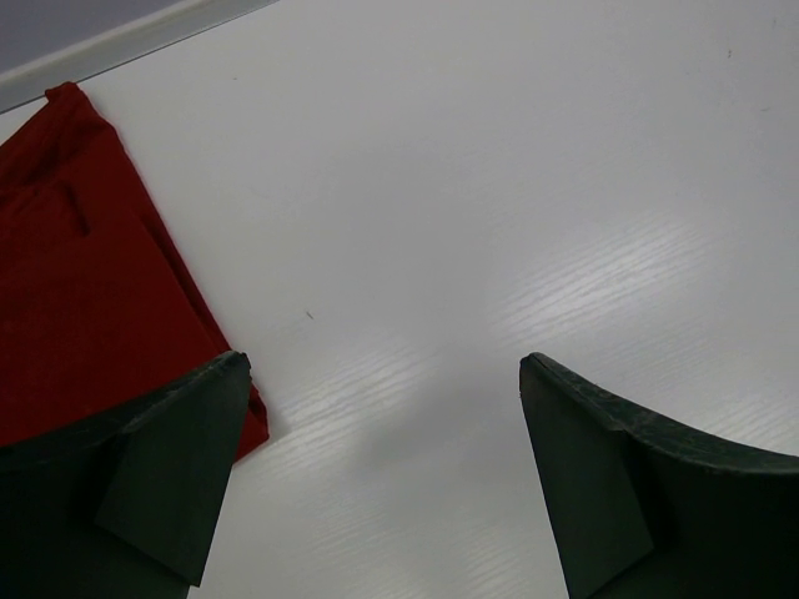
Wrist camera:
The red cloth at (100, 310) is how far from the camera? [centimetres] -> 30.7 centimeters
